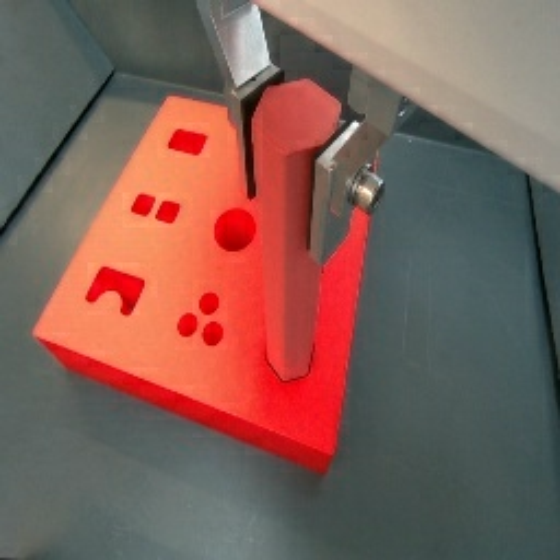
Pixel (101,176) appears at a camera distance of 15 inches.
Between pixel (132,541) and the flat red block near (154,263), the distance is 6 inches.
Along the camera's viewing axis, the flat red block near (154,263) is 11 inches out.
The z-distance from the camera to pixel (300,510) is 10 inches.
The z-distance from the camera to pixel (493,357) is 12 inches.
